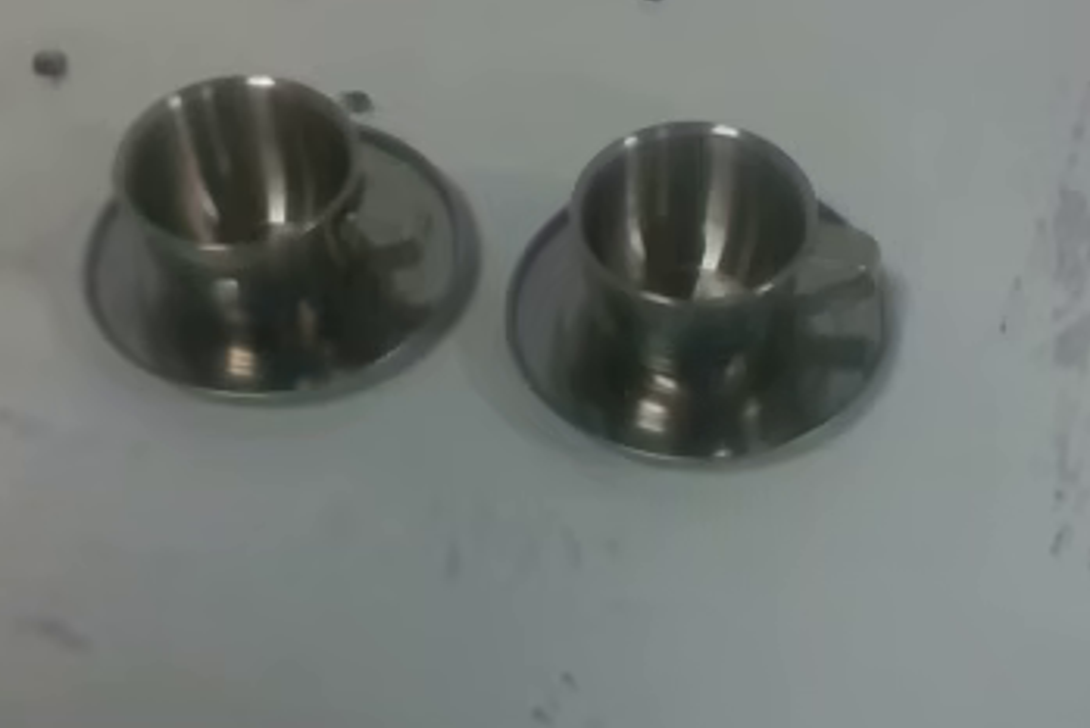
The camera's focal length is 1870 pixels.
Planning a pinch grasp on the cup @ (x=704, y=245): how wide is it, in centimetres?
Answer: 6 centimetres
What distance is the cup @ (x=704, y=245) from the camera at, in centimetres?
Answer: 45 centimetres
